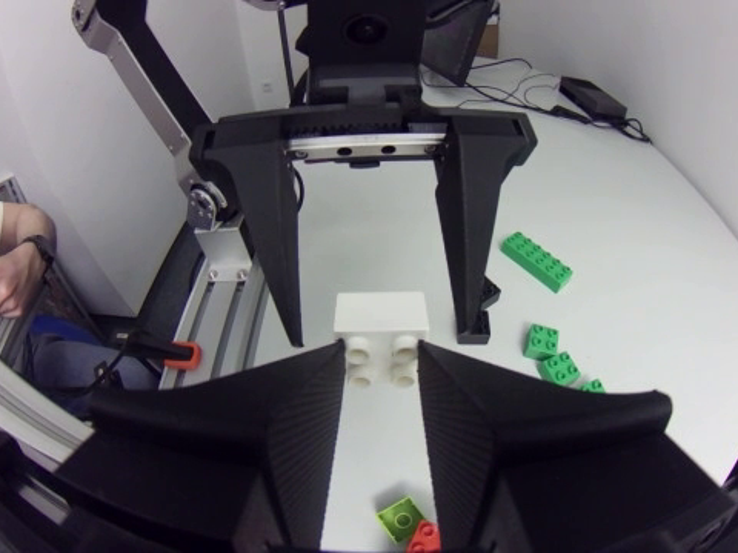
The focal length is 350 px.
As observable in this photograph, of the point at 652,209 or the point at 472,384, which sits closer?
the point at 472,384

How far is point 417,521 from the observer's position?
22.3 centimetres

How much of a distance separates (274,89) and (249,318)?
2.70 metres

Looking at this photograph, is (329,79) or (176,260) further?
(176,260)

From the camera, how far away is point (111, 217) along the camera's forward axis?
1.10 m

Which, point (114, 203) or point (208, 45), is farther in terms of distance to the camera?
point (208, 45)

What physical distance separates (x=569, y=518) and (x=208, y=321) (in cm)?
36.9

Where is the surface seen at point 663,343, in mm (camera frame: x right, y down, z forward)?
(357, 88, 311)

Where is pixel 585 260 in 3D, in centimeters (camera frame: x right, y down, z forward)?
(29.3, -1.9, 41.2)

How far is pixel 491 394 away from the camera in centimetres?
5.5

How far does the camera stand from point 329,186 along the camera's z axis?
0.56m

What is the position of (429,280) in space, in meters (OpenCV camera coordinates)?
(0.072, 0.005, 0.412)

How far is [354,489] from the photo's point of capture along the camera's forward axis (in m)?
0.26

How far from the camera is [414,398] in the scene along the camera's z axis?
315 mm

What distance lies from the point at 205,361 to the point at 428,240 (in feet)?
1.02

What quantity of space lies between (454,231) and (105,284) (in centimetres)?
147.5

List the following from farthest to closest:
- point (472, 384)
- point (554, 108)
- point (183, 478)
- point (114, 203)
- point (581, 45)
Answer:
point (114, 203) → point (581, 45) → point (554, 108) → point (472, 384) → point (183, 478)

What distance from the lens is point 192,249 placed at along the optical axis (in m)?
1.57

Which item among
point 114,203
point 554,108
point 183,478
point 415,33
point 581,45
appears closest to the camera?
point 183,478

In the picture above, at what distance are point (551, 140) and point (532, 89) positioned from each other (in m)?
0.39

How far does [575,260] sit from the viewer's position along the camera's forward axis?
1.357 ft

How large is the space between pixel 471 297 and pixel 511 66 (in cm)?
136.7

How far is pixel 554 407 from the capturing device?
1.75 inches
